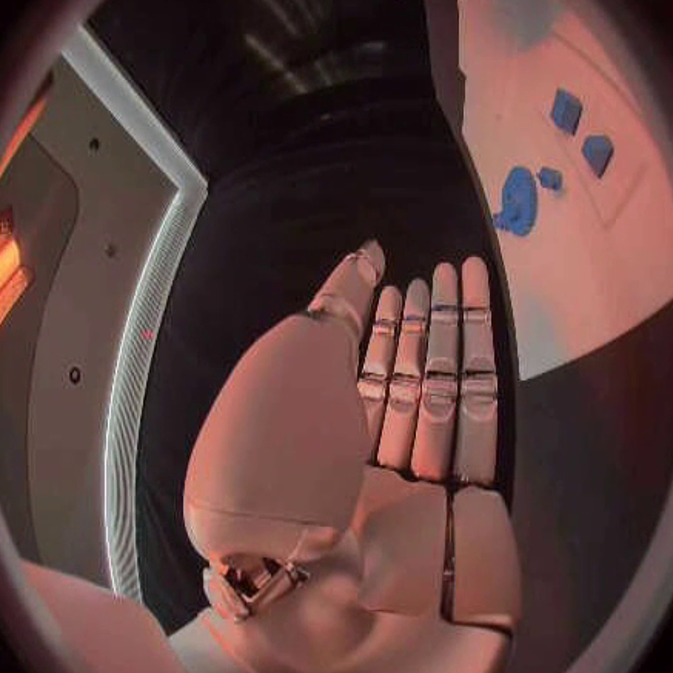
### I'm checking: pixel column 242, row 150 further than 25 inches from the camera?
yes

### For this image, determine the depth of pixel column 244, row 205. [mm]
approximately 990 millimeters

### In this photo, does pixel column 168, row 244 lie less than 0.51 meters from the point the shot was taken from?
no

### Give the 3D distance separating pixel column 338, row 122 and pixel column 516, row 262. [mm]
approximately 1120 millimeters

